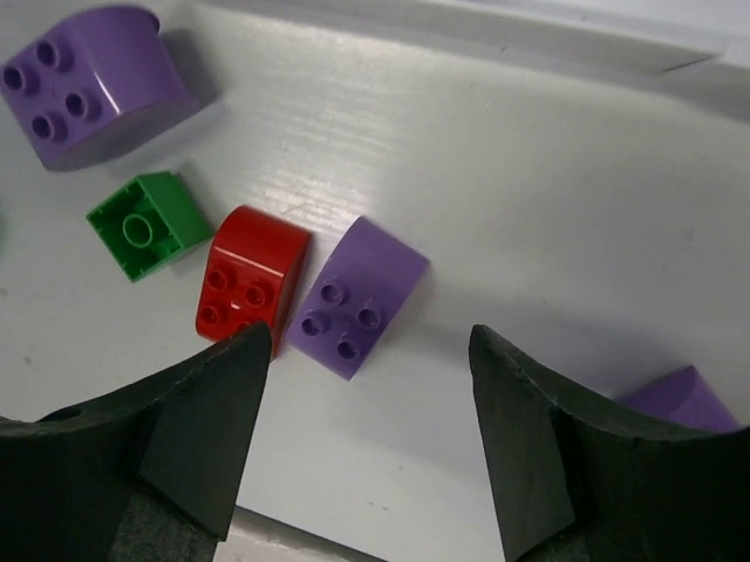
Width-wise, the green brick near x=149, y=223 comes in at 4 centimetres.
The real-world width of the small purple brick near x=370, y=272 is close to 3 centimetres.
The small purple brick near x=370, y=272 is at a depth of 17 centimetres.
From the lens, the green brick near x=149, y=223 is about 17 centimetres away.
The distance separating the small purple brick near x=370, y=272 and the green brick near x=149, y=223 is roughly 9 centimetres.
